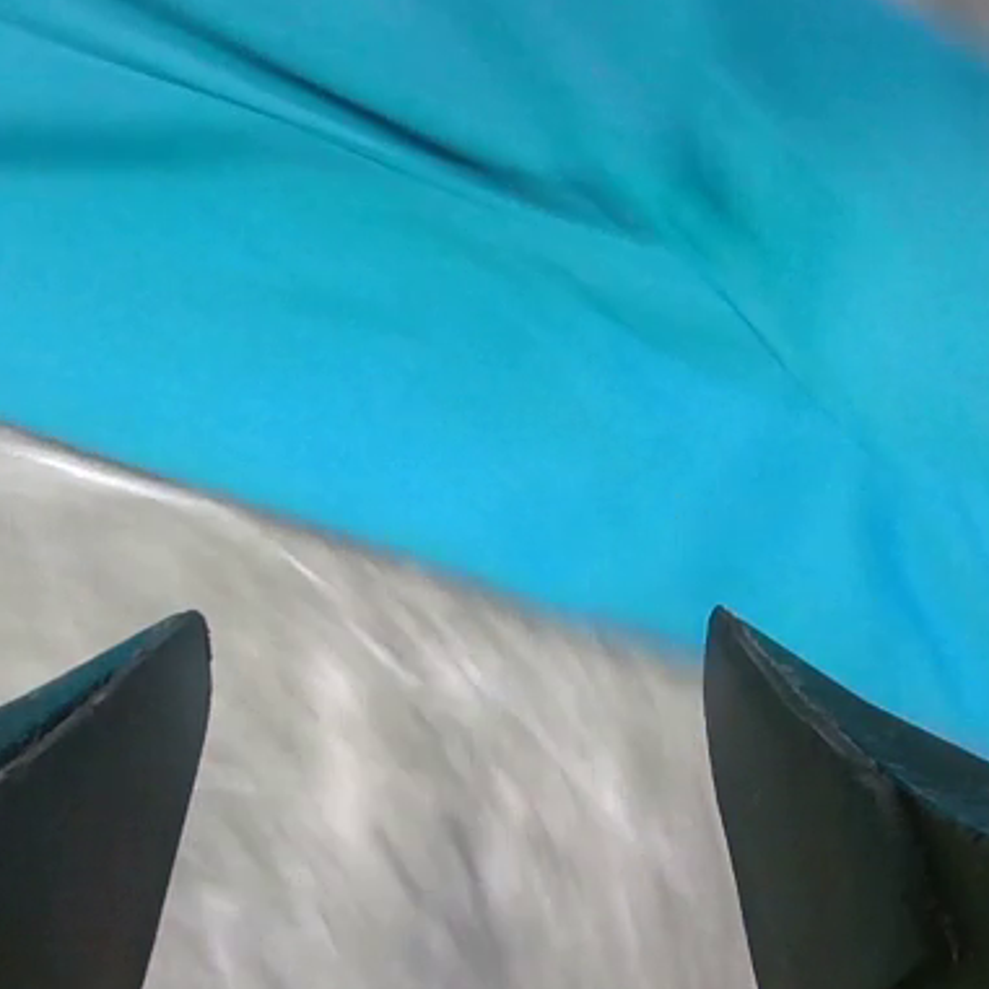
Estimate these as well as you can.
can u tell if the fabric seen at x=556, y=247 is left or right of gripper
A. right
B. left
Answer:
A.
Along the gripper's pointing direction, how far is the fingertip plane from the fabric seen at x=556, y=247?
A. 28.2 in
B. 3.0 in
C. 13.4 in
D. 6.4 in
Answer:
D.
